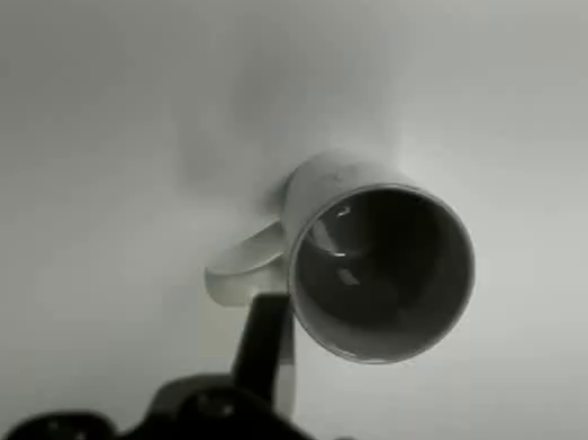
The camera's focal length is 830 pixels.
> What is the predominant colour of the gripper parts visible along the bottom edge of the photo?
Predominantly black
> How far does the cup at pixel (380, 272) lie from the point of view of this shot, in centimeters? Roughly is fine. Just the number.
47
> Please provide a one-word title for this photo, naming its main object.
Mug
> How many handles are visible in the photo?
One handle is visible in the photo.
> Looking at this photo, what's the depth of the point at (56, 37), in centimeters? Roughly is fine. Just the number.
45
> Work out how far the point at (43, 84) is from the camera's viewpoint. [centimeters] Roughly is fine. Just the number.
46
> How far is the point at (279, 343) from where the picture was taken, in centimeters? Roughly is fine. Just the number.
14
